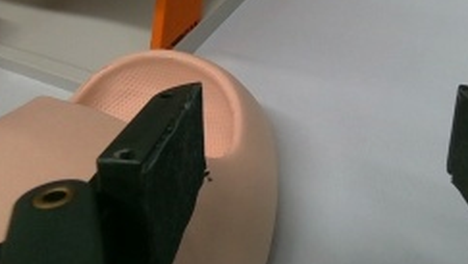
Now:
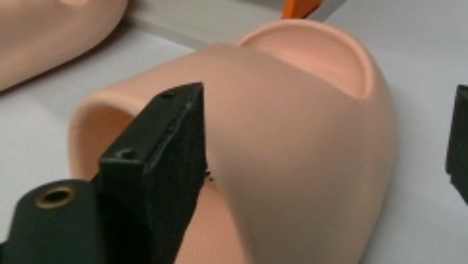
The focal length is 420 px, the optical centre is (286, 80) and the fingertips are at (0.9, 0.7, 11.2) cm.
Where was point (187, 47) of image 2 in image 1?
[45, 83]
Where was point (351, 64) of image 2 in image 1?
[220, 104]
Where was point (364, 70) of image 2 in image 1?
[233, 113]
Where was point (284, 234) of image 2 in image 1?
out of view
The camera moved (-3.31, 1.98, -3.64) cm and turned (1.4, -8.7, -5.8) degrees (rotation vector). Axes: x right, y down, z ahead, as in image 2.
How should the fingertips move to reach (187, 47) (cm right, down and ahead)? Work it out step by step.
Match in image 1: (45, 83)
Lens distortion: small
With the camera's turn undone = (45, 83) rotated by (-1.4, 8.7, 5.8) degrees = (124, 73)
Shift in x = 124 - 187 = -63 px
Pixels from centre = 124 - 286 = -162 px
Depth = (focal length × move right - pixels from centre × move ahead) / shift = (420 × (-3.31) - (-162) × (-3.64)) / (-63) = (-1390.2 - 589.68) / (-63) = -1979.88 / (-63) = 31.4 cm
Right of the camera = (x - centre x) × depth / focal length = (187 - 286) × 31.4 / 420 = -7.4 cm
Down from the camera = (y - centre y) × depth / focal length = (47 - 80) × 31.4 / 420 = -2.5 cm
Offset = (right, down, depth) - fingertips = (-7.4, -2.5, 31.4) - (0.9, 0.7, 11.2) = (-8.3, -3.2, 20.2) cm
Would closing now pinch that exact spot? no
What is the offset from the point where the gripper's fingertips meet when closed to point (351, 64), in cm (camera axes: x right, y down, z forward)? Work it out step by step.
Match in image 1: (220, 104)
Lens distortion: small
With the camera's turn undone = (220, 104) rotated by (-1.4, 8.7, 5.8) degrees = (282, 110)
Shift in x = 282 - 351 = -69 px
Pixels from centre = 282 - 286 = -4 px
Depth = (focal length × move right - pixels from centre × move ahead) / shift = (420 × (-3.31) - (-4) × (-3.64)) / (-69) = (-1390.2 - 14.56) / (-69) = -1404.76 / (-69) = 20.4 cm
Right of the camera = (x - centre x) × depth / focal length = (351 - 286) × 20.4 / 420 = 3.2 cm
Down from the camera = (y - centre y) × depth / focal length = (64 - 80) × 20.4 / 420 = -0.8 cm
Offset = (right, down, depth) - fingertips = (3.2, -0.8, 20.4) - (0.9, 0.7, 11.2) = (2.3, -1.5, 9.2) cm
Would closing now pinch that exact spot? no
